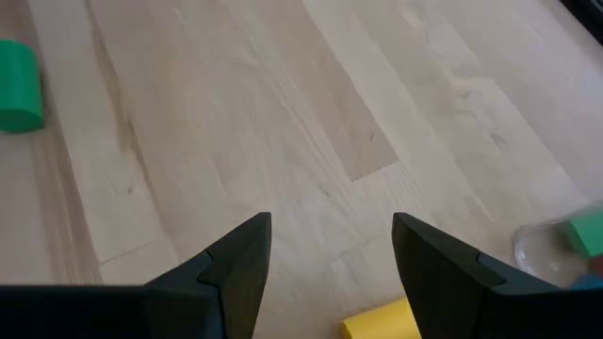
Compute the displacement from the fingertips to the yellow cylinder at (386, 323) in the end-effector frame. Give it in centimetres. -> 4.0 centimeters to the right; 9.8 centimeters down; 4.7 centimeters forward
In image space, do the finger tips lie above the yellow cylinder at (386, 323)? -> yes
